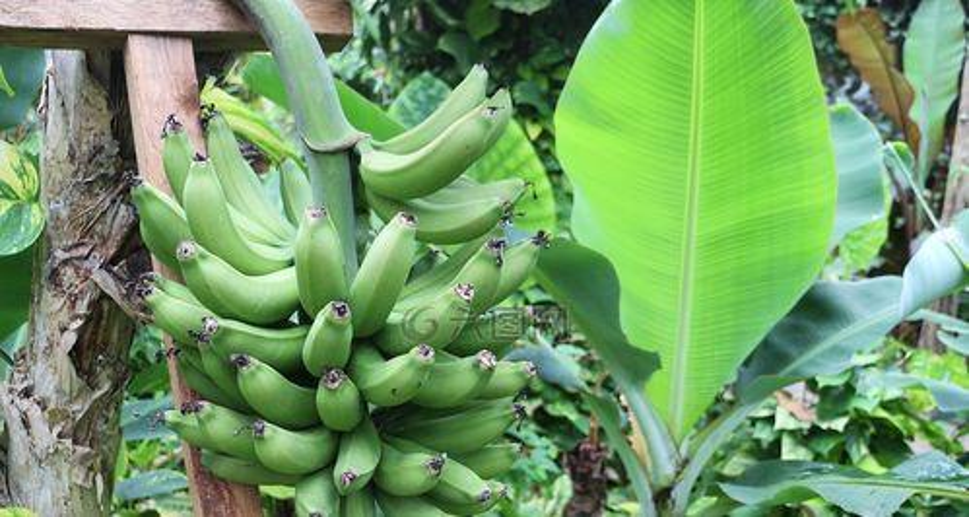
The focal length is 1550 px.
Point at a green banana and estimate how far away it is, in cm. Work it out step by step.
Position in the image: (435, 154)
Endpoints: (369, 189), (509, 115)
Apparent span = √((509 − 369)² + (189 − 115)²) = 158 px
Real span ≈ 13.7 cm
Distance from the camera = focal length × real span ÷ apparent span = 1550 × 13.7 ÷ 158 = 134.4 cm
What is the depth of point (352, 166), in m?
1.403
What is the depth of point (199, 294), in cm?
131.8
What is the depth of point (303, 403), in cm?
134.2
